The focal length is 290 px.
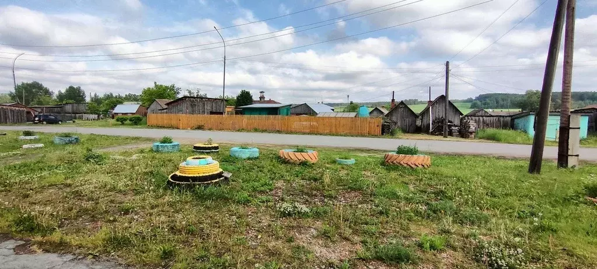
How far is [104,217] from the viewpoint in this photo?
4219 mm

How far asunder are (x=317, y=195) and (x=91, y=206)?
377cm

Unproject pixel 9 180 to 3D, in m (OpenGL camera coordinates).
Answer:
(-6.26, -1.00, -6.28)

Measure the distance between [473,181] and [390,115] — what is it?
23.9 meters

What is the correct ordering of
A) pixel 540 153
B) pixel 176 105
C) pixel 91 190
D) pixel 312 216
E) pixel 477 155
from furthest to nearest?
pixel 176 105, pixel 477 155, pixel 540 153, pixel 91 190, pixel 312 216

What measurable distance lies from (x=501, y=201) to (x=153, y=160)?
28.5ft

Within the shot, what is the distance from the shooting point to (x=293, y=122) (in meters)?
26.4

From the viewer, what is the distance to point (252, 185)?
5863 millimetres

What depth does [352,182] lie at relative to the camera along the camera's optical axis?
20.5ft

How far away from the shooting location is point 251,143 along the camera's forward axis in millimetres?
15867

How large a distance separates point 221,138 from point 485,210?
16.6 m

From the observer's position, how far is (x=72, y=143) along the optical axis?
45.0 feet

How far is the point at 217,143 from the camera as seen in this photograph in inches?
608

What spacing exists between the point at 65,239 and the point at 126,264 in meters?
1.17

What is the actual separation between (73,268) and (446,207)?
196 inches

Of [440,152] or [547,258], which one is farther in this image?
[440,152]

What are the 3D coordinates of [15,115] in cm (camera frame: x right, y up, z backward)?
(-3660, 241, -3753)

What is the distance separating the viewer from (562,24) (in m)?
7.55

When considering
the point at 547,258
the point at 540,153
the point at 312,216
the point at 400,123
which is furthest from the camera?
the point at 400,123

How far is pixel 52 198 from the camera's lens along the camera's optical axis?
5.05m

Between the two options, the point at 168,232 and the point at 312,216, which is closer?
the point at 168,232

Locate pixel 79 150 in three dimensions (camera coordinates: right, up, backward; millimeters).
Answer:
(-8298, -596, -10977)

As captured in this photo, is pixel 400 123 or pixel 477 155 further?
pixel 400 123
